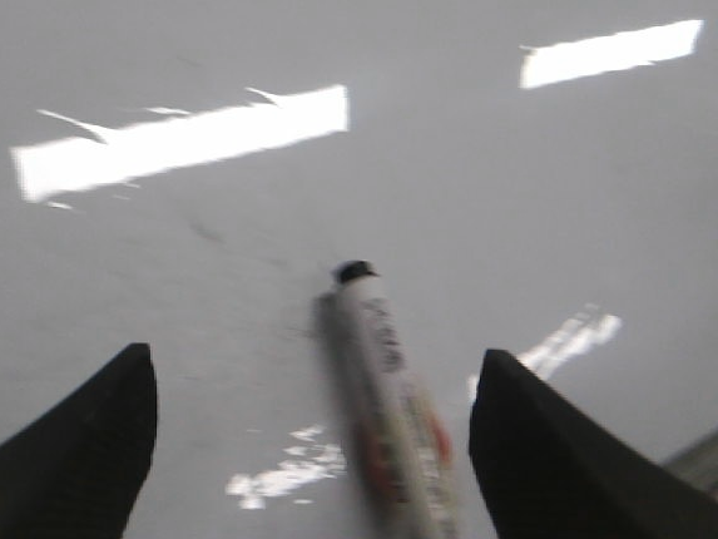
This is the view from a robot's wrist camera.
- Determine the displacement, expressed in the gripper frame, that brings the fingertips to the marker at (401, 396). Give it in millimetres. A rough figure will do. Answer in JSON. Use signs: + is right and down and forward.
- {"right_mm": 31, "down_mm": 65, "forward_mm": 84}
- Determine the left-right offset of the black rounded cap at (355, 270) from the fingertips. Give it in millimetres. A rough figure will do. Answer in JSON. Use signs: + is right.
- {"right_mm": 16}
